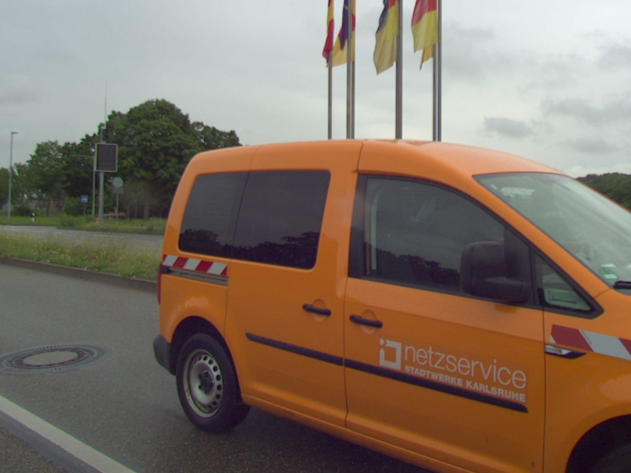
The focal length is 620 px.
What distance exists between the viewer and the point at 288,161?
13.0 feet

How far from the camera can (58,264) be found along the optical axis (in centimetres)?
1200

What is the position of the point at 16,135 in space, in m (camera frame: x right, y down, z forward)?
(-28.75, -9.53, 60.23)

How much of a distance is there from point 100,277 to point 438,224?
767cm

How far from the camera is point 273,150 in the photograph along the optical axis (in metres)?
4.12

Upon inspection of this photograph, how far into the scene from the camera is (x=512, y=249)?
3.83m

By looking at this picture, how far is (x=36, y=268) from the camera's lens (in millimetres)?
12391

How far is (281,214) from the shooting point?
3.48m

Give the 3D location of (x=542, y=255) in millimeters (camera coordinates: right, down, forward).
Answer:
(1440, 113, 3845)

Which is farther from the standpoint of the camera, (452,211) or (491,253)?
(452,211)

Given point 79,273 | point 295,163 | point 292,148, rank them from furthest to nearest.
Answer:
point 79,273 > point 292,148 > point 295,163

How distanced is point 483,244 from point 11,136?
64.7 m

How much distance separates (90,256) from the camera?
12360 mm

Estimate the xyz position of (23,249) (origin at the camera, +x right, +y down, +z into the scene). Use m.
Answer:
(-6.34, 0.25, 13.78)

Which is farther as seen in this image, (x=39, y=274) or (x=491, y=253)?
(x=39, y=274)

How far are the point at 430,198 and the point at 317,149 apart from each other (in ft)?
3.05

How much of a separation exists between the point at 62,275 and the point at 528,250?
31.4 feet

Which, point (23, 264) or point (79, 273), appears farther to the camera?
point (23, 264)

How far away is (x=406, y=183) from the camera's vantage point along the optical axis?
4.64 metres

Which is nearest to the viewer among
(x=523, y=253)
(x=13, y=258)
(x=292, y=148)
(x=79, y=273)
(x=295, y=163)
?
(x=523, y=253)

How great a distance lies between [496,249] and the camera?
3.69 m

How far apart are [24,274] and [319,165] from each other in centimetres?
941

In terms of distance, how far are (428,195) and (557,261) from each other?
1.08 metres
